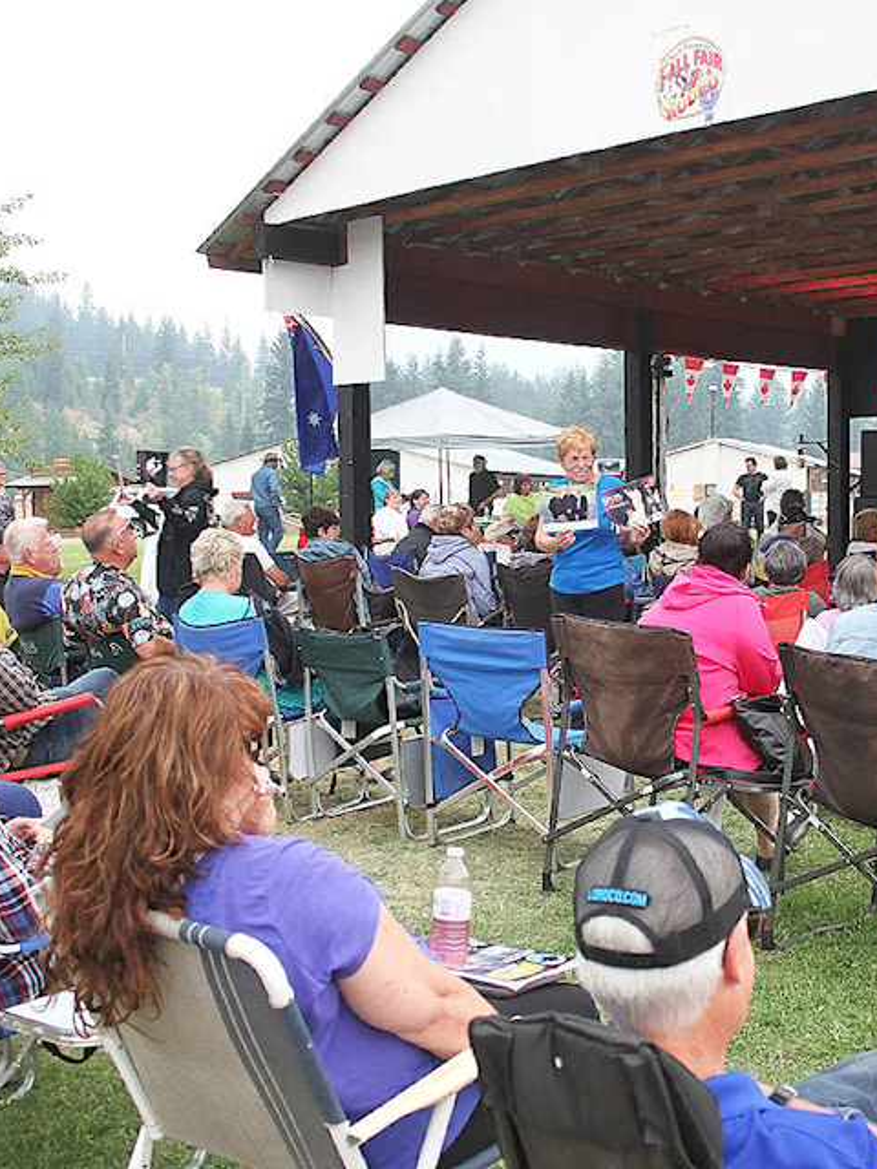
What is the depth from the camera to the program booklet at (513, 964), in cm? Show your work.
Edge pixels: (466, 957), (570, 974)
Physical size across the line of sight ≈ 18.4 cm
Apparent size = sqrt((570 - 466)^2 + (974 - 957)^2) = 105 px
Focal length ≈ 1320 px
Distance from the camera = focal length * physical size / apparent size = 1320 * 18.4 / 105 = 231.3 cm
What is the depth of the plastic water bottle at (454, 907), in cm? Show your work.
Edge pixels: (454, 845), (450, 968)
Physical size across the line of sight ≈ 22.4 cm
Apparent size = sqrt((454 - 450)^2 + (968 - 845)^2) = 123 px
Distance from the camera = focal length * physical size / apparent size = 1320 * 22.4 / 123 = 240.4 cm
